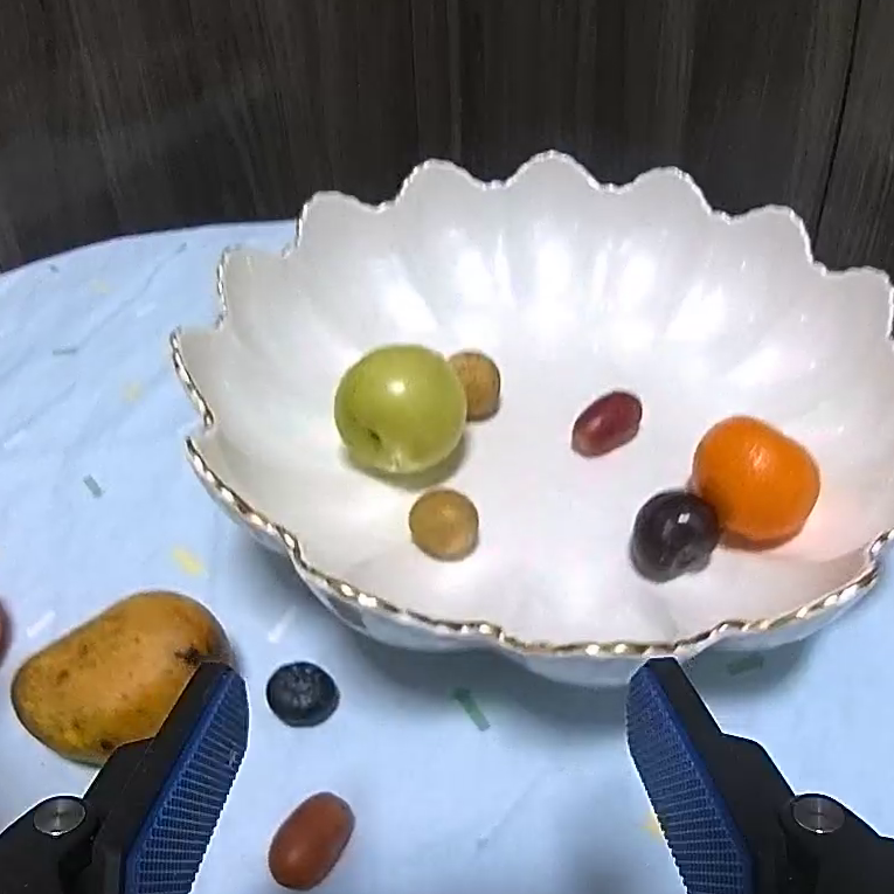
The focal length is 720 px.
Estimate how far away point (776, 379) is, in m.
0.288
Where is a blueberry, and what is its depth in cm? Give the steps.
Position in the image: (300, 691)
Opposite edges: (276, 669), (327, 720)
Size in the image = √((327 - 276)² + (720 - 669)²) = 72 px
Real size ≈ 2.2 cm
Distance = focal length × real size / size in the image = 720 × 2.2 / 72 = 22.0 cm
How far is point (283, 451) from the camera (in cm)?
26.3
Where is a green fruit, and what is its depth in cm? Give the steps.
Position in the image: (400, 408)
Opposite edges: (400, 344), (400, 477)
Size in the image = 477 - 344 = 133 px
Real size ≈ 4.7 cm
Distance = focal length × real size / size in the image = 720 × 4.7 / 133 = 25.4 cm
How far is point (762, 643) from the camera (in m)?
0.170
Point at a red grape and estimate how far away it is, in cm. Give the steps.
Position in the image: (608, 425)
Opposite edges: (570, 441), (642, 406)
Size in the image = √((642 - 570)² + (441 - 406)²) = 80 px
Real size ≈ 3.2 cm
Distance = focal length × real size / size in the image = 720 × 3.2 / 80 = 28.8 cm
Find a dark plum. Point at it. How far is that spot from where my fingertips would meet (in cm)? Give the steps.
Where the fingertips would meet: pixel (441, 677), depth ≈ 12.9 cm
Dark plum: pixel (674, 536), depth ≈ 22.2 cm
Forward = object depth - fingertip depth = 22.2 - 12.9 = 9.3 cm
Right of the fingertips ≈ 7.6 cm
Down from the fingertips ≈ -1.8 cm
Total distance = √(forward² + right² + down²) = √(9.3² + 7.6² + (-1.8)²) = 12.1 cm
